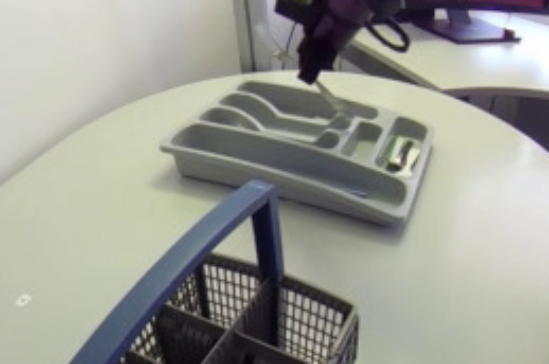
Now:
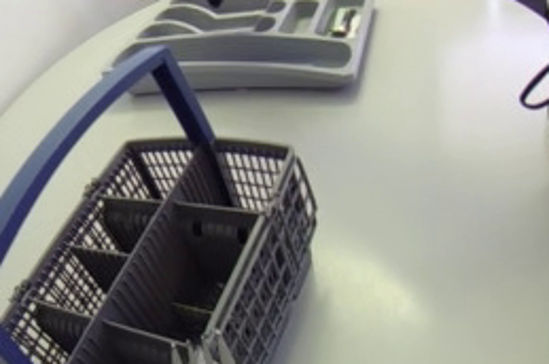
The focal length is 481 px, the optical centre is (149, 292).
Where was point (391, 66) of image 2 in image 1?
[437, 212]
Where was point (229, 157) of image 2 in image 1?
[291, 295]
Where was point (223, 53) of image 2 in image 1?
[283, 162]
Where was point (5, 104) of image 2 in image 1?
[49, 144]
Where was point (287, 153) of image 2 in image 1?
[350, 310]
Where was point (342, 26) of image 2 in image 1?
[398, 158]
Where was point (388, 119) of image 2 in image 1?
[427, 270]
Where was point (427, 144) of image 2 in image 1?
[457, 304]
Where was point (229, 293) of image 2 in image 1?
out of view
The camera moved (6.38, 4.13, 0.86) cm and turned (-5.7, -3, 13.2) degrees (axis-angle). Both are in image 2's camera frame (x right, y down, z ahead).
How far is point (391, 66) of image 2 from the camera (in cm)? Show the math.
Same point in image 1: (437, 212)
Lens distortion: too large to triangulate
Depth ≈ 50.6 cm
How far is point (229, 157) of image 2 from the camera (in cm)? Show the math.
Same point in image 1: (291, 295)
Lens distortion: small
With the camera's turn undone = (291, 295) rotated by (5.7, 3, -13.2) degrees = (311, 211)
Shift in x = 311 - 229 = 82 px
Pixels from centre = 311 - 149 = 162 px
Depth = (focal length × move right - pixels from centre × move ahead) / shift = (481 × 6.38 - 162 × 0.86) / 82 = (3068.78 - 139.32) / 82 = 2929.46 / 82 = 35.7 cm
